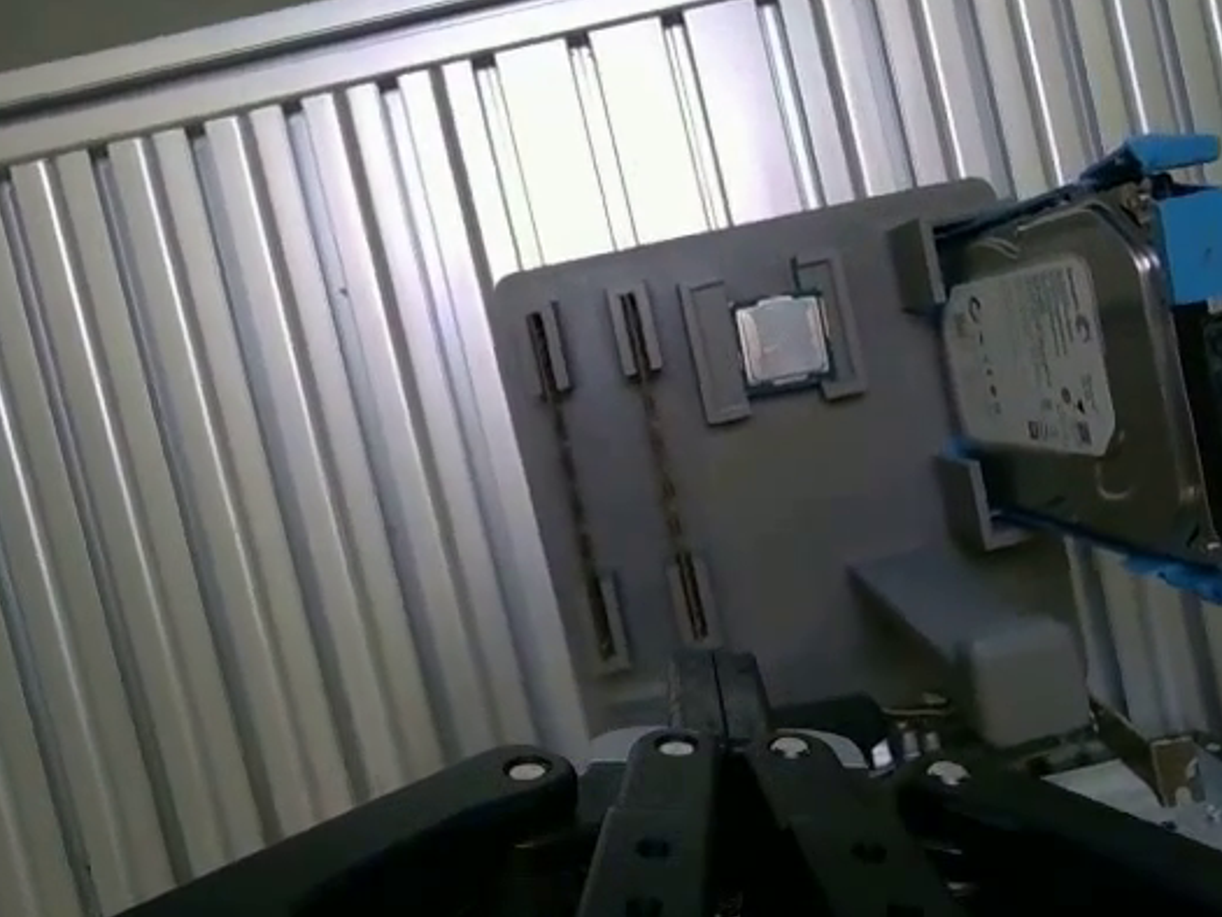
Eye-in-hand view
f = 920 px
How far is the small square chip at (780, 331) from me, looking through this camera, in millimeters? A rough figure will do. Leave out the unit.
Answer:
356
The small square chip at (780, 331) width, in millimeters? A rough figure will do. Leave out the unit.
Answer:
33
